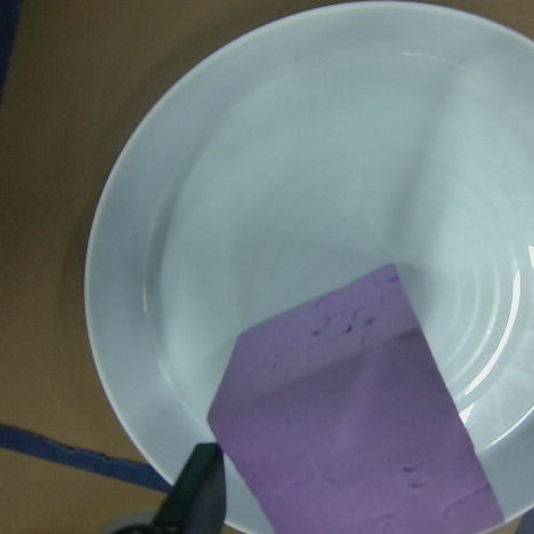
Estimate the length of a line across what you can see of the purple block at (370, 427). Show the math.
Real span ≈ 5.7 cm
Endpoints: (246, 482), (447, 393)
Span in pixels = sqrt((447 - 246)^2 + (482 - 393)^2) = 220 px
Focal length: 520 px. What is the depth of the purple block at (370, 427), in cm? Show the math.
Depth = focal length * real span / span in pixels = 520 * 5.7 / 220 = 13.5 cm
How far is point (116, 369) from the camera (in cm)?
17.7
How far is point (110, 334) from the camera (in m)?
0.17
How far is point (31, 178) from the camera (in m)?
0.18
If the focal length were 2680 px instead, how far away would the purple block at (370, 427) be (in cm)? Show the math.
Depth = focal length * real span / span in pixels = 2680 * 5.7 / 220 = 69.4 cm
